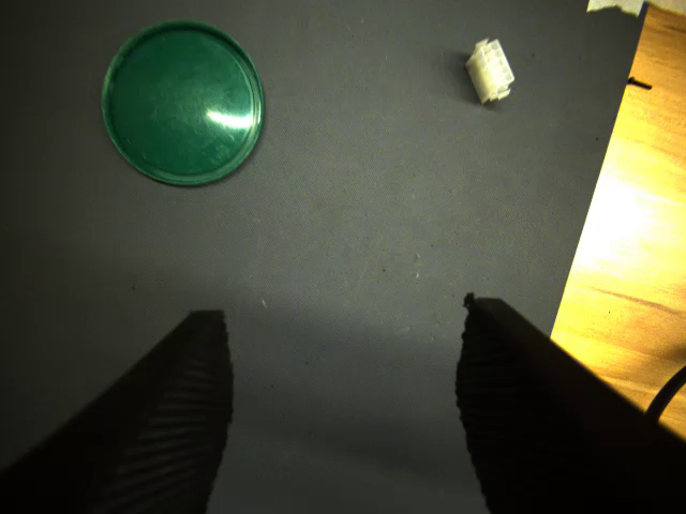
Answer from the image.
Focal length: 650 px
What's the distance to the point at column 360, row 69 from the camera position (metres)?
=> About 0.311m.
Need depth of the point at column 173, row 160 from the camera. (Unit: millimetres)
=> Looks like 313mm.
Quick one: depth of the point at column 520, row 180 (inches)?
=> 12.2in or so.
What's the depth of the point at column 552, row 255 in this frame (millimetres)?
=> 309mm or so.
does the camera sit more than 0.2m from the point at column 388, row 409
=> Yes
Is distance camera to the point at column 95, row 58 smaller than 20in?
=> Yes
